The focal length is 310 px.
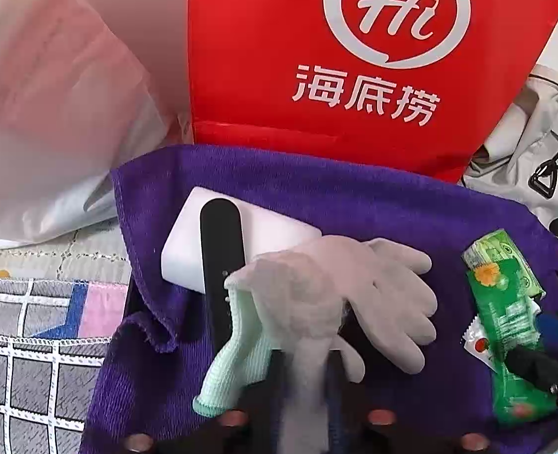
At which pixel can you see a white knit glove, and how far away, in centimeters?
(389, 295), 15.3 centimeters

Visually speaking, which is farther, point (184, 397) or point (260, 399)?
point (184, 397)

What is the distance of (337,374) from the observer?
0.091 meters

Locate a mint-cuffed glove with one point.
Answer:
(236,345)

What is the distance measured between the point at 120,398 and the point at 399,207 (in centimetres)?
22.3

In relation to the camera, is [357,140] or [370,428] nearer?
[370,428]

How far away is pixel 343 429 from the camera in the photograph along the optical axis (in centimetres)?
6.5

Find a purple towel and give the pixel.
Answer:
(360, 196)

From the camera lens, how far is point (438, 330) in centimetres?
17.7

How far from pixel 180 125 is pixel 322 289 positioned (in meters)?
0.177

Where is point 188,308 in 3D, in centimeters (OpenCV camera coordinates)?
(-5.0, 4.3, 15.6)

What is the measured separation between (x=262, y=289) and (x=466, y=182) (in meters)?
0.285

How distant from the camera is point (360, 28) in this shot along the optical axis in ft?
0.463

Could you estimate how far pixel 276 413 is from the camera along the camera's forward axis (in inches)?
2.95

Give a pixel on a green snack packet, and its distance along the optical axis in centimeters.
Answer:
(508, 315), 16.8 centimeters

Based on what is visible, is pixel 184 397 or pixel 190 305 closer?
pixel 184 397

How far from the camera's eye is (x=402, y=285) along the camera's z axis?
0.167 metres

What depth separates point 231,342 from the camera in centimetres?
11.0

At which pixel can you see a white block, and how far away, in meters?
(270,226), 0.164 meters

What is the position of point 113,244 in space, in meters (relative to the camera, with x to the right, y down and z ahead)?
(-0.115, 0.007, 0.190)

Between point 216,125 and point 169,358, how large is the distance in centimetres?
15.1

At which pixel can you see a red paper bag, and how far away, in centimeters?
(360,62), 15.9 centimeters

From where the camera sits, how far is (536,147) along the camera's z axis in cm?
20.9
